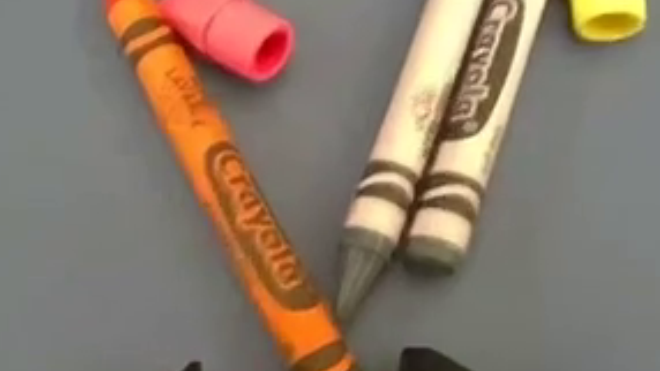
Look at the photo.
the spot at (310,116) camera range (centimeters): 12.5
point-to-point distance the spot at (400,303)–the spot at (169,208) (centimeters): 3.9
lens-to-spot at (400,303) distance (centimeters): 11.4
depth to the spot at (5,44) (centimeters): 12.5
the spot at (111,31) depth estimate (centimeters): 12.7
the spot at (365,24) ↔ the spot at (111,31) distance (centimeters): 4.3
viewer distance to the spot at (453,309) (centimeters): 11.5
